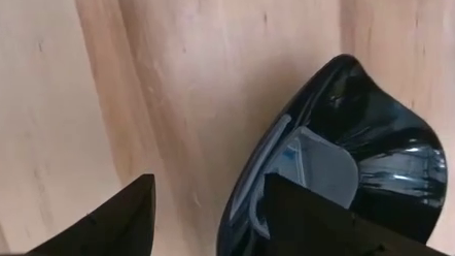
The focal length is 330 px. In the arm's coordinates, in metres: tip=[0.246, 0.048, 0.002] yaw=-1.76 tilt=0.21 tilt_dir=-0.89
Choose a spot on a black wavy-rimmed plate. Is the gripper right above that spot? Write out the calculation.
Black wavy-rimmed plate: pixel (347, 144)
Going straight down, the gripper lands at: (201, 174)
Offset right in the picture: about 0.048 m
Offset up in the picture: about 0.013 m
Picture right, in the arm's axes = (cos(yaw), sin(yaw)) = (cos(-1.76), sin(-1.76)) = (-0.188, -0.982)
Picture up, in the arm's axes = (-sin(yaw), cos(yaw)) = (0.982, -0.188)
Move = offset right * picture right + offset up * picture up = 0.048 * (-0.188, -0.982) + 0.013 * (0.982, -0.188) = (0.004, -0.050) m
Target = tip + move = (0.246, 0.048) + (0.004, -0.050) = (0.250, -0.002) m
Length of the move = sqrt(0.004^2 + (-0.050)^2) = 0.050 m
Lined up (within 0.02 m)? 0.050 >= 0.02, so no
